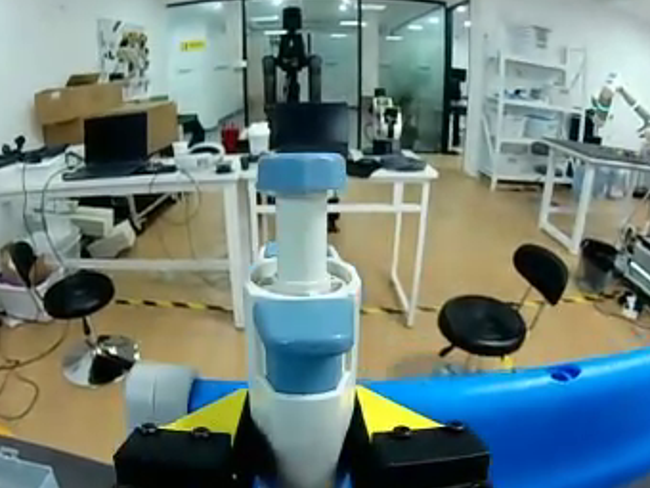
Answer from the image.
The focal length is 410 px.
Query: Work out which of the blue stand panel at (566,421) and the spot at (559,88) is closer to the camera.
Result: The blue stand panel at (566,421) is nearer the lens.
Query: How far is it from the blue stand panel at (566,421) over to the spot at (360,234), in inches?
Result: Close to 111.2in.
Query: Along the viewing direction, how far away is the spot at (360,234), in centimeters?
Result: I'd say 293.6cm.
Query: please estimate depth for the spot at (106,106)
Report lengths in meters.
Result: Approximately 2.927m.
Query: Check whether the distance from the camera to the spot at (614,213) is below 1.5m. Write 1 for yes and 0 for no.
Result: 0
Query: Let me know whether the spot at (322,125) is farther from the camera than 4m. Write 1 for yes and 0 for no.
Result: 0
